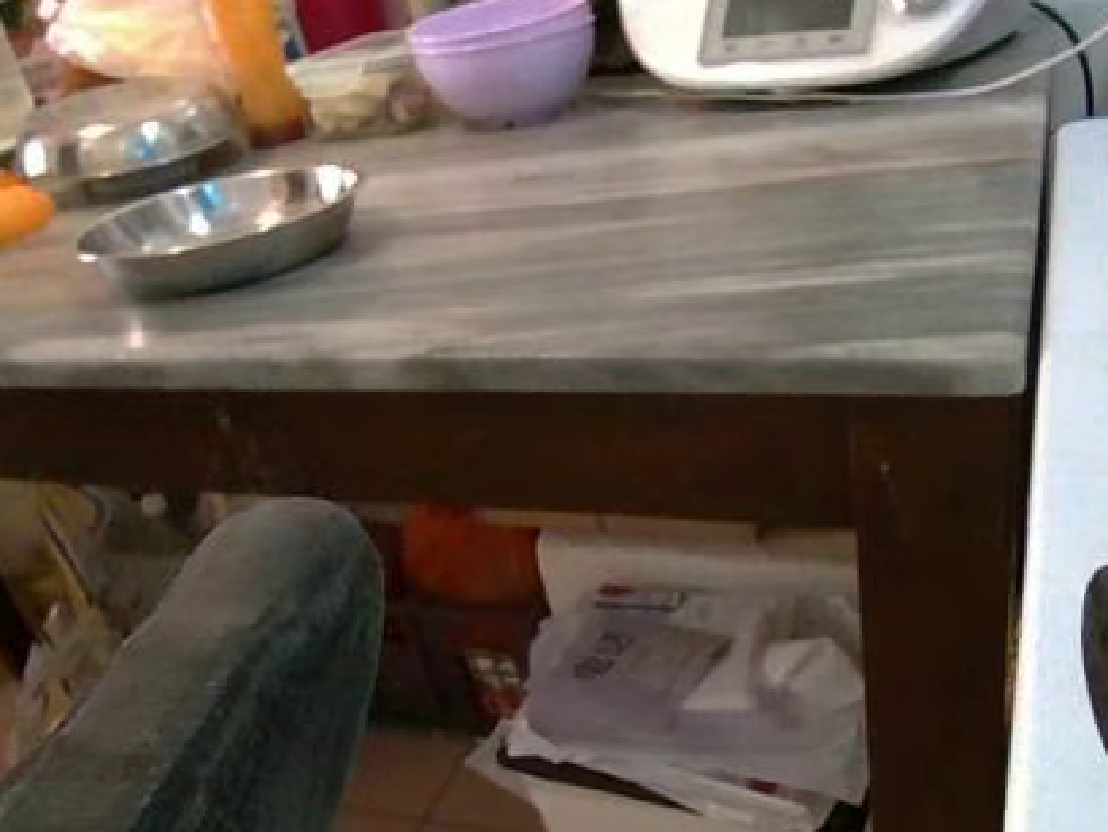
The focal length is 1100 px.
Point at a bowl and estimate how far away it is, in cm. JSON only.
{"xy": [206, 249], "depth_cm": 55.2}
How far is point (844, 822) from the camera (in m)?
0.87
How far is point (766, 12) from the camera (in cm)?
74.4
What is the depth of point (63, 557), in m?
1.18
